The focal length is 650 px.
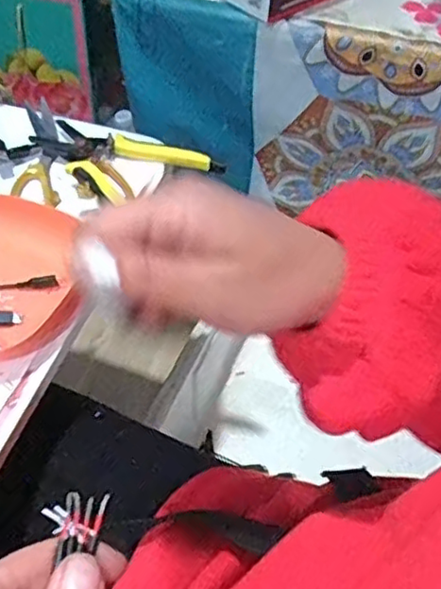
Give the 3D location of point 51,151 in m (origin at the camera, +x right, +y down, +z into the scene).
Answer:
(-0.150, -0.126, 0.558)

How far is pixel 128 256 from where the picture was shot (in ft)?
0.829

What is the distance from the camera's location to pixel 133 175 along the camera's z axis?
55.4 centimetres

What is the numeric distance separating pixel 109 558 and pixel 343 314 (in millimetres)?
132

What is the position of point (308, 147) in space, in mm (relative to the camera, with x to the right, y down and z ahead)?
(112, -190, 822)

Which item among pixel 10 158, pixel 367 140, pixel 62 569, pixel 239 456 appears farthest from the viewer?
pixel 239 456

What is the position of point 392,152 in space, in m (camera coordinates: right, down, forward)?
(0.208, -0.173, 0.783)

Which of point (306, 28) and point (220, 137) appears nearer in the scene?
point (306, 28)

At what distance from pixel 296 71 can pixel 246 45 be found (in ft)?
0.208

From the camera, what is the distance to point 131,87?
818mm

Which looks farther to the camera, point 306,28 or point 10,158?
point 306,28

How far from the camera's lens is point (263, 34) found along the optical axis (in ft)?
2.294

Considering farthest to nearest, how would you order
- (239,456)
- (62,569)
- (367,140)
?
(239,456), (367,140), (62,569)

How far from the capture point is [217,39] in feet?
2.368

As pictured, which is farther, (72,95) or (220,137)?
(72,95)

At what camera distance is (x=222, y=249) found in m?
0.258

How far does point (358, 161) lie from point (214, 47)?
9.00 inches

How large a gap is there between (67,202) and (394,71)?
39.7 cm

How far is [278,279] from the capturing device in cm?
26.3

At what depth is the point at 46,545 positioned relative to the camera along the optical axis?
218 millimetres

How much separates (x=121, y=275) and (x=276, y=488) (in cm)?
25.3

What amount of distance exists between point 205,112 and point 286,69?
132mm

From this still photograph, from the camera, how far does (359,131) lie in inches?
30.51
